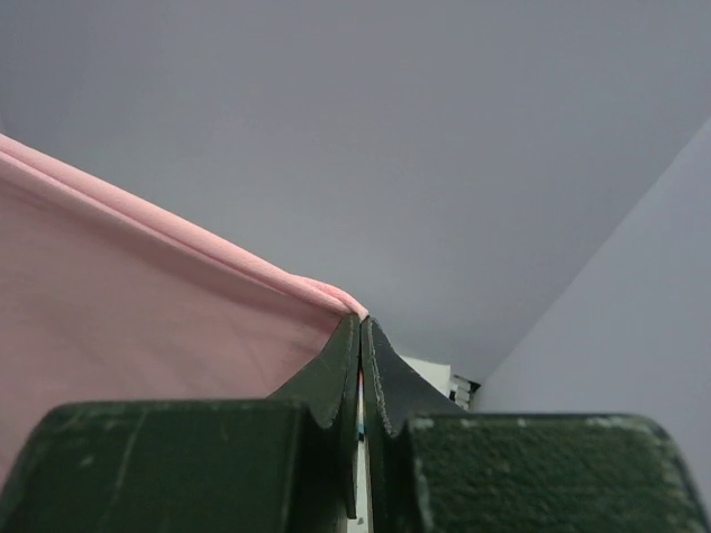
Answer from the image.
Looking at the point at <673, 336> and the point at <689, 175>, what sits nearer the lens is the point at <673, 336>.
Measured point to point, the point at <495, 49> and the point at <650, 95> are 0.225 m apart.
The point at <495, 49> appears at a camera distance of 0.625 m.
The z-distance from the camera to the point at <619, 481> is 0.030 m.
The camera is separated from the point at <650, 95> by 0.605 m.
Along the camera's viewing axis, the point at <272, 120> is 0.779 m out.
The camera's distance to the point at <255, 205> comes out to 0.889 m.
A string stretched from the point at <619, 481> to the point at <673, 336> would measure 0.585 m.
